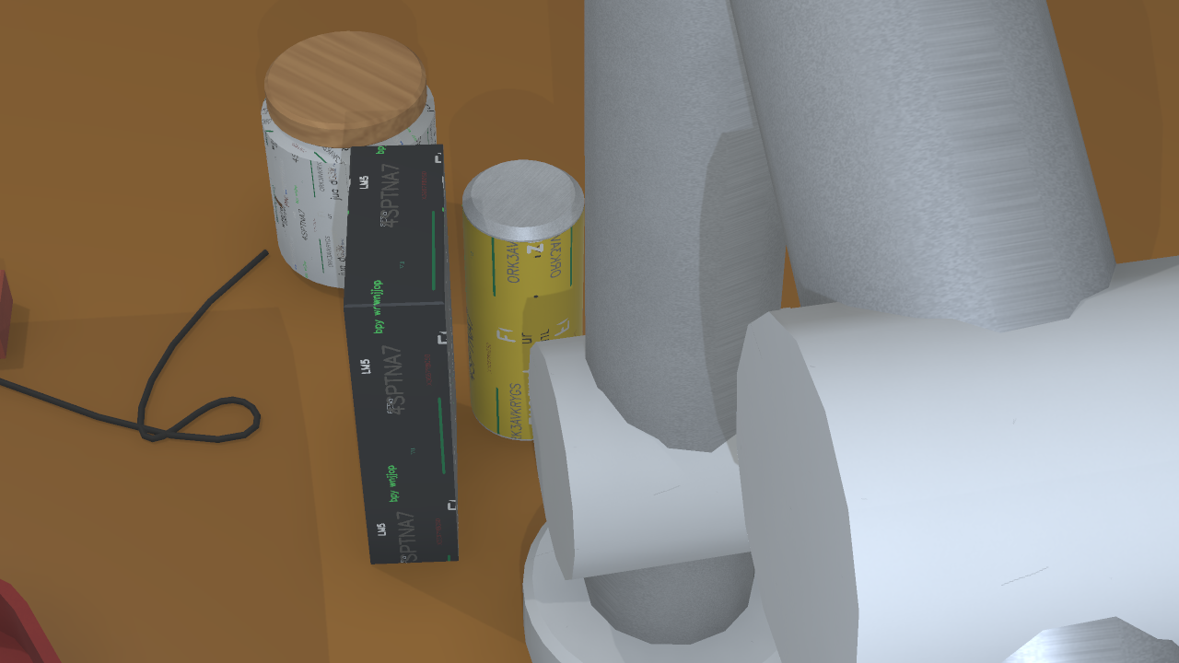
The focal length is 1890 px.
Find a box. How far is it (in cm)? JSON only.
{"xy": [402, 351], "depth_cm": 74.9}
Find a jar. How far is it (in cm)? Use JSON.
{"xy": [321, 129], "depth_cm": 89.4}
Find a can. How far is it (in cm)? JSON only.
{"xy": [519, 282], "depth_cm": 81.9}
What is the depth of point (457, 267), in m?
0.982
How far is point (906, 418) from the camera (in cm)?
38.4
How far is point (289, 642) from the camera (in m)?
0.812
